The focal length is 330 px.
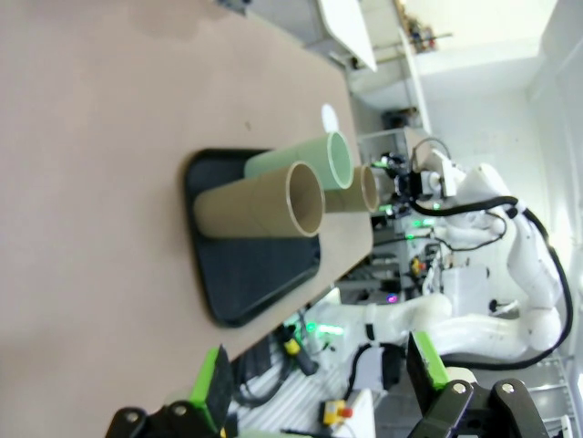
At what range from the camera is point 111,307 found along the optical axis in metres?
0.316

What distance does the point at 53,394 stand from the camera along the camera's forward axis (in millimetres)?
235

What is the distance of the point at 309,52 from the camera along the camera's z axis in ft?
2.672

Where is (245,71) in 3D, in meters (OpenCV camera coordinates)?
(-0.086, -0.279, 0.563)

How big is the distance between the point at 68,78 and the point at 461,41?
411.2 cm

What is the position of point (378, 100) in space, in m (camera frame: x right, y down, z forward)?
(1.048, -1.506, 3.783)

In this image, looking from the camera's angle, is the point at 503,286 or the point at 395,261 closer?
the point at 395,261

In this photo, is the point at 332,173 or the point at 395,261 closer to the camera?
the point at 332,173

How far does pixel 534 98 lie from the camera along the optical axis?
356.9cm

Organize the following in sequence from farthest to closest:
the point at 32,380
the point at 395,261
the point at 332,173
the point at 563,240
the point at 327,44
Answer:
the point at 563,240
the point at 395,261
the point at 327,44
the point at 332,173
the point at 32,380

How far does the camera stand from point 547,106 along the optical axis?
3.253 meters

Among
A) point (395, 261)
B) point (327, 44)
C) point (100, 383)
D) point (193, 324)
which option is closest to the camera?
point (100, 383)

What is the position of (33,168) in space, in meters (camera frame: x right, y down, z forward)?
(-0.252, -0.054, 0.250)

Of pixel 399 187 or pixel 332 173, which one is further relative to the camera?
pixel 399 187

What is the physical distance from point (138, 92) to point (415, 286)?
2335 mm

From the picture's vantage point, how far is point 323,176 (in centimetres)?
46.4

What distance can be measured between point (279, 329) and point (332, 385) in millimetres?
408

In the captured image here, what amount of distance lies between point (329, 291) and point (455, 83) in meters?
3.736

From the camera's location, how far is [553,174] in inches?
136.75

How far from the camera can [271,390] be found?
76.4 cm

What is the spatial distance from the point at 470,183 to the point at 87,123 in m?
0.750

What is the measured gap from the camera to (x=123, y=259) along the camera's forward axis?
13.24 inches

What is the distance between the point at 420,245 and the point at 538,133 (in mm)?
3215
